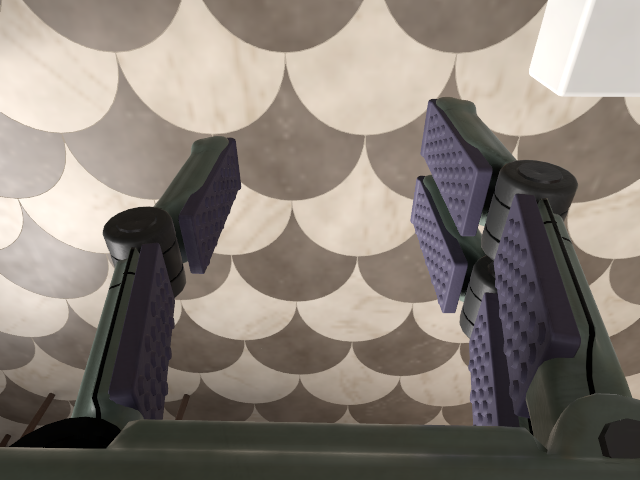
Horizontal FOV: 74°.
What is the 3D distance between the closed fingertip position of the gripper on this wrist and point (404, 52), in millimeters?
1034

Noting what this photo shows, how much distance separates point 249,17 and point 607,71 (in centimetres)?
92.4

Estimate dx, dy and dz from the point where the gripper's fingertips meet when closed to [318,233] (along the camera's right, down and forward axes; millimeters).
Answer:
(-7, -5, 1231)

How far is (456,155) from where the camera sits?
10.2 centimetres

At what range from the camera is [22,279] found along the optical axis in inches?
59.01

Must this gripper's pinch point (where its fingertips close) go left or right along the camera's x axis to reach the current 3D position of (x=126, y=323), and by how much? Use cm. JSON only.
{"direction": "left", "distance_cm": 3.5}

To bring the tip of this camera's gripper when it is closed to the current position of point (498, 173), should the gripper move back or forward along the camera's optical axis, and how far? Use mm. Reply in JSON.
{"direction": "back", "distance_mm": 33}

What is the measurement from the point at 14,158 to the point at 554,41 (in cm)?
140.9

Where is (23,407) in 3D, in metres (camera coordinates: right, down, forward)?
(-1.363, 0.770, 1.960)

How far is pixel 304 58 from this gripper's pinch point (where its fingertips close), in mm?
1022

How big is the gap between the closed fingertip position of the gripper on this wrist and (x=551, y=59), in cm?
22.5

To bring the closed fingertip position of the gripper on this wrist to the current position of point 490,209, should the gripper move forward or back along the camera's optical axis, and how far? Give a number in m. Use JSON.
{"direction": "back", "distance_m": 0.035}

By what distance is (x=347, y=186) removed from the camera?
4.134 ft

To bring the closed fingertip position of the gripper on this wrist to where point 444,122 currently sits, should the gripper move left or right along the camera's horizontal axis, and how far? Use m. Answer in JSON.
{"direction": "right", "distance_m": 0.031}

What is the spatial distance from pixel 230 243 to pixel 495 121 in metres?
0.866

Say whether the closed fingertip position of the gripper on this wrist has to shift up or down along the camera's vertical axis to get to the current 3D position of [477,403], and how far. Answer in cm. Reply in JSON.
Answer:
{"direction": "down", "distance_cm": 5.0}

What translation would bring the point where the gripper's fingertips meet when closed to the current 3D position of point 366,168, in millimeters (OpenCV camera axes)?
(131, -190, 1096)

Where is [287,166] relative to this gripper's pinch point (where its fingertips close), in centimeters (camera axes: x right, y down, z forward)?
(-9.6, -19.5, 109.6)

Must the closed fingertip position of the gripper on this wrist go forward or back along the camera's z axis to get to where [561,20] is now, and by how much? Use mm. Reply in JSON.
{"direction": "forward", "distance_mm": 130}

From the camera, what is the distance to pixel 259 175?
124.4 cm
